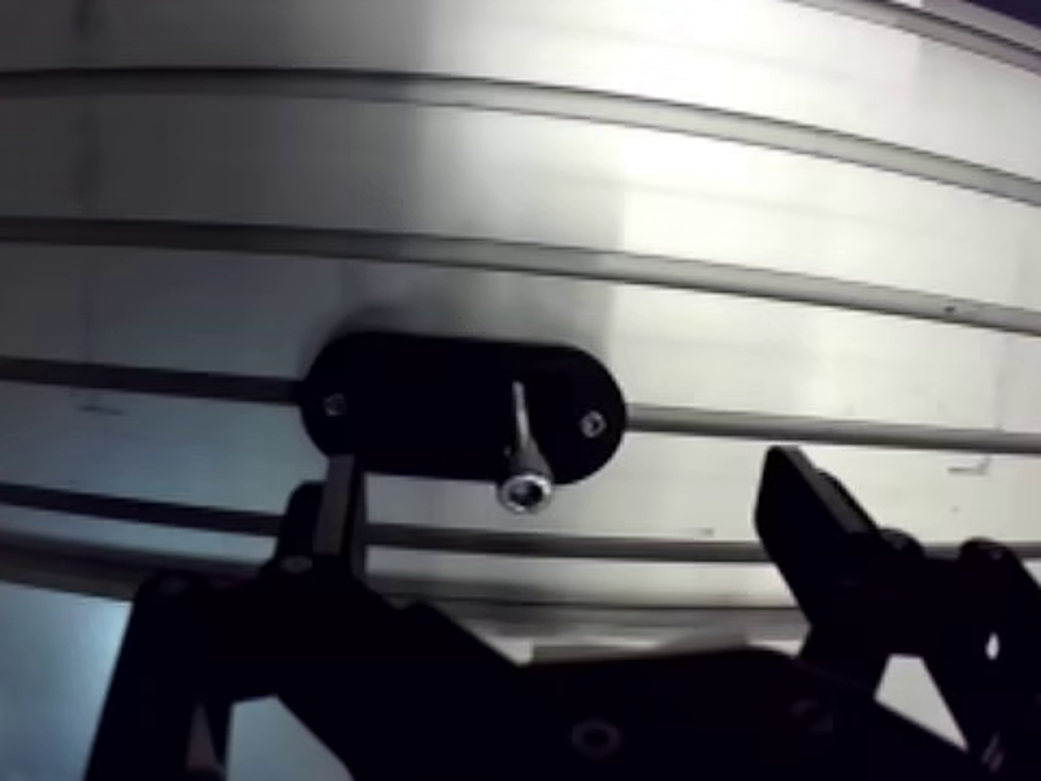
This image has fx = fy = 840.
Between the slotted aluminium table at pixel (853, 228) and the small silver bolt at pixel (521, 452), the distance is 14.0 centimetres.
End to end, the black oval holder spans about 10.5 centimetres.
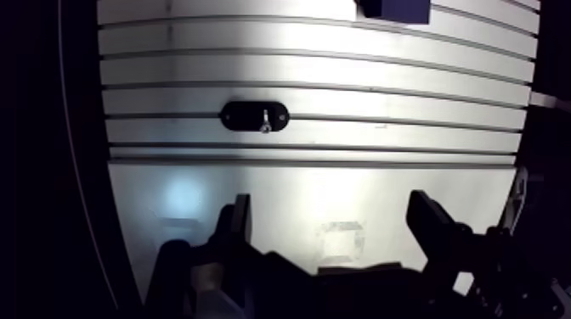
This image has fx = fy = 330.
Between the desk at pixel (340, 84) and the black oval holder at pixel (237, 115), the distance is 16.6 centimetres.
